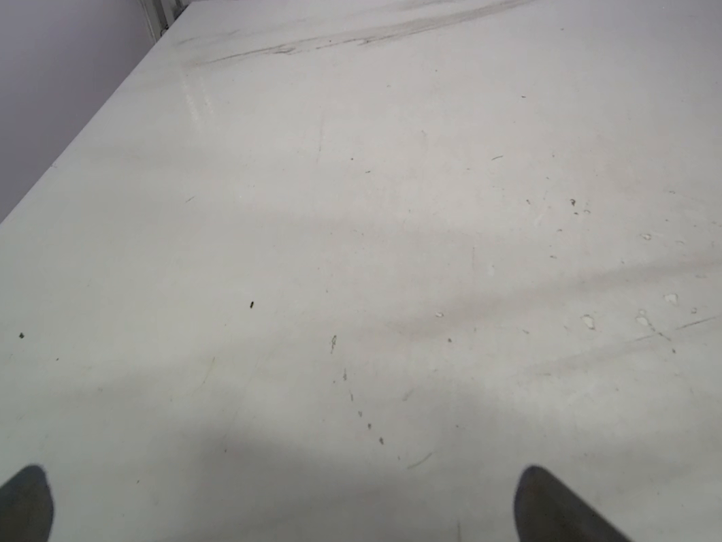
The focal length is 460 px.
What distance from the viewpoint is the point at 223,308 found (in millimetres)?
198

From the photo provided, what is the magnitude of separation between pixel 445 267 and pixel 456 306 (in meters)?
0.019

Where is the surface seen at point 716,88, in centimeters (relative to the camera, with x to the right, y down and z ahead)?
(19.1, -9.5, 27.9)

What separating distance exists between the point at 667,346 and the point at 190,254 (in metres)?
0.196

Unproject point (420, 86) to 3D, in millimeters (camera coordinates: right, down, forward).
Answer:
(36, -110, 294)

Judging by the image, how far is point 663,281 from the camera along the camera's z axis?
0.668ft

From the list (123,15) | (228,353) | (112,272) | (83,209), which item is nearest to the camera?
(228,353)

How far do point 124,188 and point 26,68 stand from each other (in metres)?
0.126

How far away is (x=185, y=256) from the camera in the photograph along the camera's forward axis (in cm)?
21.6

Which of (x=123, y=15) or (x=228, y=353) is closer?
(x=228, y=353)

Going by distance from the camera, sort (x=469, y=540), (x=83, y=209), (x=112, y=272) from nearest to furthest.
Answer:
(x=469, y=540) → (x=112, y=272) → (x=83, y=209)

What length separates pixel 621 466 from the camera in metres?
0.163

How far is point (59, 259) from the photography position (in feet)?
0.711

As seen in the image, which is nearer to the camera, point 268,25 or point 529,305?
point 529,305

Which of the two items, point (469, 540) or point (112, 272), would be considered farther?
point (112, 272)

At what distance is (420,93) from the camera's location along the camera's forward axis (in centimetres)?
29.0

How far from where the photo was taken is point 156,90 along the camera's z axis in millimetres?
308

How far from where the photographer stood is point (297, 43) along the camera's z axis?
339 mm

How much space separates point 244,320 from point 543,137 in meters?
0.182

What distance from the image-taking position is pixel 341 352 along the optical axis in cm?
18.5

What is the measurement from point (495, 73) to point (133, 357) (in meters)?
0.261

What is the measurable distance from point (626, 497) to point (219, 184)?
0.692 feet

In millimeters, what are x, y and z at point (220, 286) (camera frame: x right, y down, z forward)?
(-65, 6, 205)
